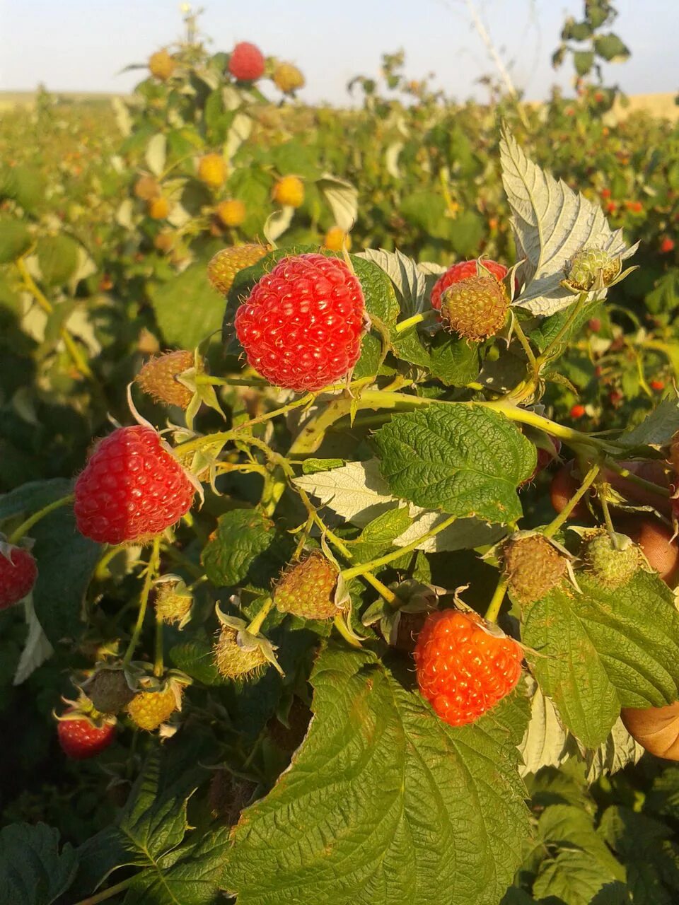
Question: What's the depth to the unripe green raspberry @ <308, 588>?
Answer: approximately 5.3 inches

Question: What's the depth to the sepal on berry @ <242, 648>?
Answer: approximately 5.5 inches

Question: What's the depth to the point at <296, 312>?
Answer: approximately 5.3 inches

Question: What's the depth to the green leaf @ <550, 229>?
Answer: approximately 6.4 inches

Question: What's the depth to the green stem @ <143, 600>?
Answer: approximately 6.3 inches

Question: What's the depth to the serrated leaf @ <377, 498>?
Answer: approximately 6.0 inches

